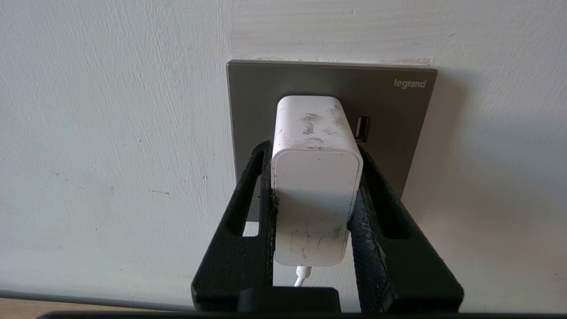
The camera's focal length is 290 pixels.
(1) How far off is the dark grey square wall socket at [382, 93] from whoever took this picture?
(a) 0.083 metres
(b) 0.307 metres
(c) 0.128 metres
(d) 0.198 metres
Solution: c
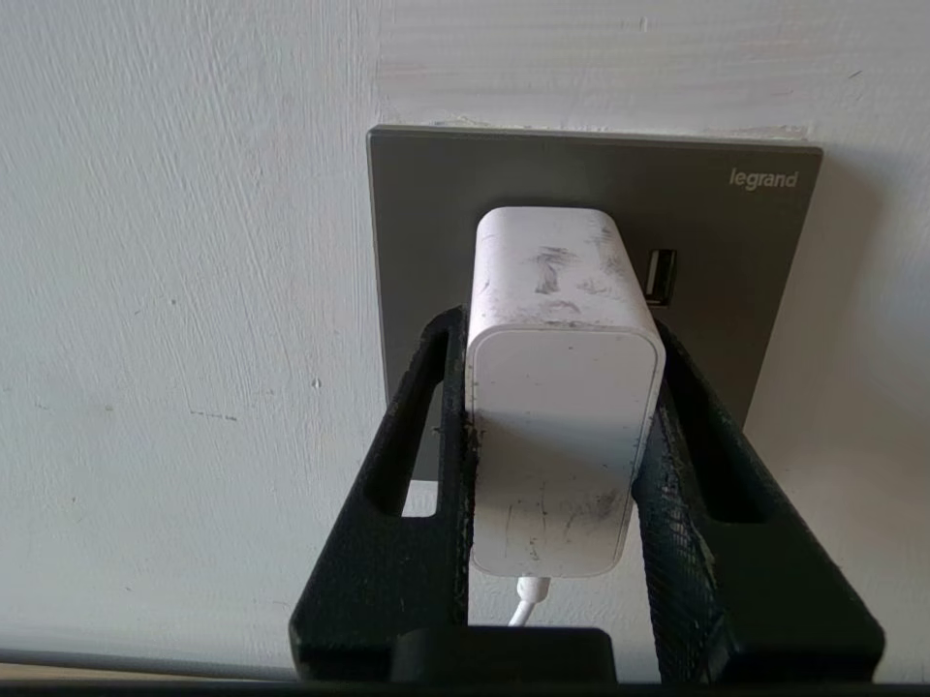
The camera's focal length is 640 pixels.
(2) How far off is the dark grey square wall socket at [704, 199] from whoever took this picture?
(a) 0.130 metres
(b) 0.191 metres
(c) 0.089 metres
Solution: a
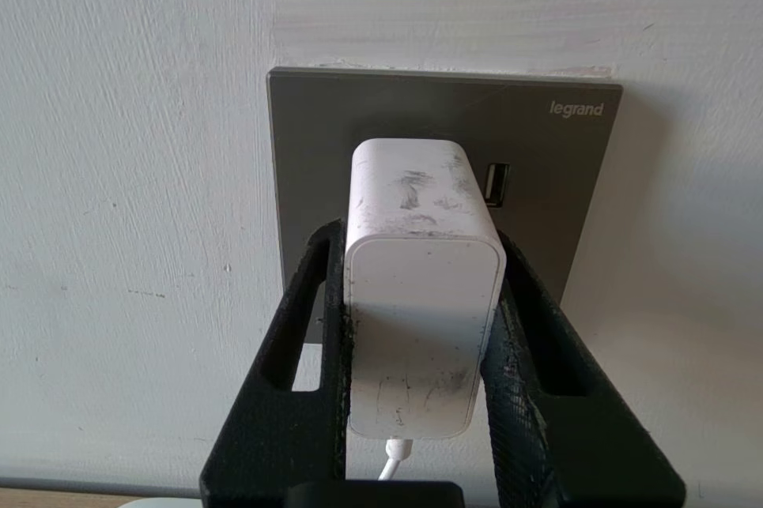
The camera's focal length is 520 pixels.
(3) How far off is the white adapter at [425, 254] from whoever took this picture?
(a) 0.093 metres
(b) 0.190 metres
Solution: a
